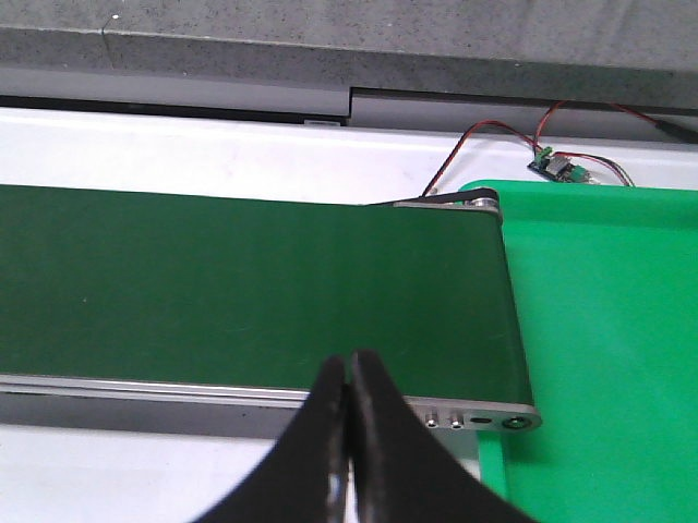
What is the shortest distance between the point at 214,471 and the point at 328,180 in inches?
10.78

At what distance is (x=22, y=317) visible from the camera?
1.049 ft

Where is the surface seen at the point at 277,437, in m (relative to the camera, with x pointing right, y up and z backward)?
(-0.043, -0.120, -0.344)

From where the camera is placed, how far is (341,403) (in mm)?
89

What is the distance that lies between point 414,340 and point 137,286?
175 millimetres

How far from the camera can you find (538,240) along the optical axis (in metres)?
0.46

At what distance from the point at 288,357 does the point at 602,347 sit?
0.23 m

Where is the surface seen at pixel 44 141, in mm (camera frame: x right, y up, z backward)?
(-290, 104, -521)

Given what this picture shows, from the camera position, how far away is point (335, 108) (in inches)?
21.87

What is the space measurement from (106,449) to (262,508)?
1.054 feet

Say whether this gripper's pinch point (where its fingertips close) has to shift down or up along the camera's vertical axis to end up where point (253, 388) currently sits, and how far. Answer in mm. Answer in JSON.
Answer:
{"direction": "down", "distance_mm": 45}

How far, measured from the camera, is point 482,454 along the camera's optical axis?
315mm

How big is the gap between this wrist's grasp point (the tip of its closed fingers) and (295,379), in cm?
19.1

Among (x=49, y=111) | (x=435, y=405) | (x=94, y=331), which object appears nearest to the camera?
(x=435, y=405)

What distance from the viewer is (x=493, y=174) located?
0.52 metres

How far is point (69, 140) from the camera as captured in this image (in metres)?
0.52

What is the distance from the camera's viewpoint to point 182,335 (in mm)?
316

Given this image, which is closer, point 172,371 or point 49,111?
point 172,371

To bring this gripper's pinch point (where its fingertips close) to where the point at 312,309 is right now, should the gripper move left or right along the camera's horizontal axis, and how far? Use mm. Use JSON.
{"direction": "left", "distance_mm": 23}

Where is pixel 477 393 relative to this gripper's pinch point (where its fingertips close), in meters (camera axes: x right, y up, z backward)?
(0.069, -0.048, -0.180)

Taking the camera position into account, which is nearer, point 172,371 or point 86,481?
point 172,371

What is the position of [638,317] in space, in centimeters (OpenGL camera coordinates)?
(22.2, -5.2, -41.1)

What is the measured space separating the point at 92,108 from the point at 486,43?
1.312ft

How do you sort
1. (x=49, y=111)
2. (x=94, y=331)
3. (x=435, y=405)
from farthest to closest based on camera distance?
(x=49, y=111) → (x=94, y=331) → (x=435, y=405)

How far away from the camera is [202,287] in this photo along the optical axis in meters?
0.34

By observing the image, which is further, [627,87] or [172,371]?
[627,87]
